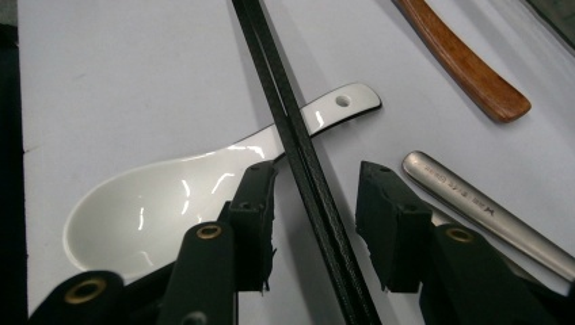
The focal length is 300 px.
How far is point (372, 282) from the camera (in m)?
0.09
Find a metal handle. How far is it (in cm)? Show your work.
Position in the image: (475, 203)
Opposite edges: (483, 226), (499, 204)
Apparent size = √((499 - 483)² + (226 - 204)²) = 27 px
Physical size ≈ 1.1 cm
Depth = focal length × physical size / apparent size = 300 × 1.1 / 27 = 12.2 cm
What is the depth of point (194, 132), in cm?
13.7
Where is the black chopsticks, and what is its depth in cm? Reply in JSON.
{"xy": [299, 156], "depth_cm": 10.3}
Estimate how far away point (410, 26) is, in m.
0.15
